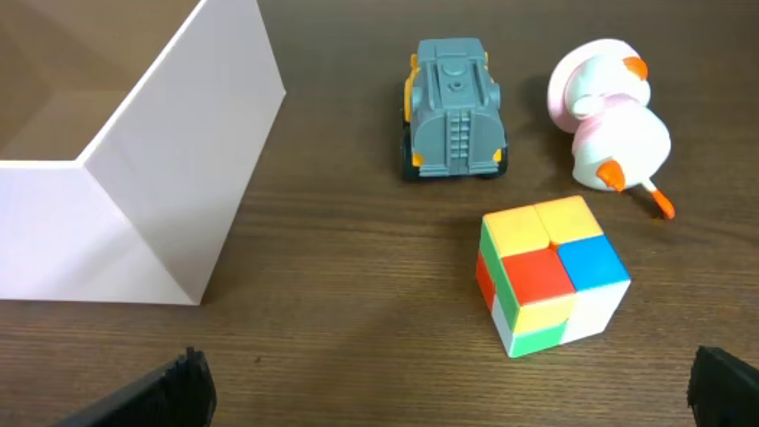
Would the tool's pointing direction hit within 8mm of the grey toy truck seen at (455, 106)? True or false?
False.
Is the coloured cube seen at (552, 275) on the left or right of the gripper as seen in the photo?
Right.
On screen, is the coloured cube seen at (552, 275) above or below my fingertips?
Above.
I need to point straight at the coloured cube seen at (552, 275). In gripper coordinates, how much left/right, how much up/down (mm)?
Right: 47mm, down: 37mm.
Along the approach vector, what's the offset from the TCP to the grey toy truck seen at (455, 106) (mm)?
169mm.
